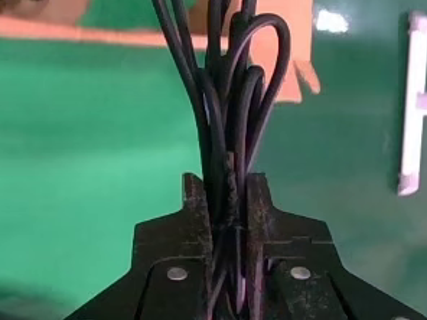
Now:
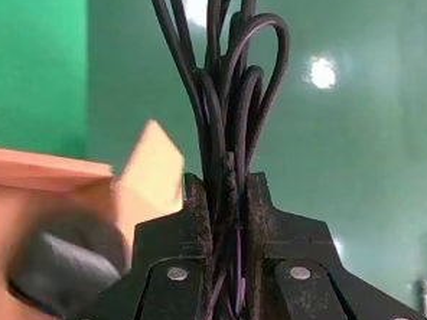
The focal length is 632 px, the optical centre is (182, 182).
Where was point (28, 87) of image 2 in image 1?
out of view
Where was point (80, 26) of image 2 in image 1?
out of view
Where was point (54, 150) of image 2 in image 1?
out of view
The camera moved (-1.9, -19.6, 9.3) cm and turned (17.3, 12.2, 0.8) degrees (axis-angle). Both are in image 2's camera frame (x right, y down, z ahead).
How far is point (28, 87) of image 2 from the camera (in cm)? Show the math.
Same point in image 1: out of view, so can't triangulate
Estimated depth: about 39.2 cm
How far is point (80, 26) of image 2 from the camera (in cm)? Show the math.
Same point in image 1: out of view, so can't triangulate
Estimated depth: about 42.8 cm
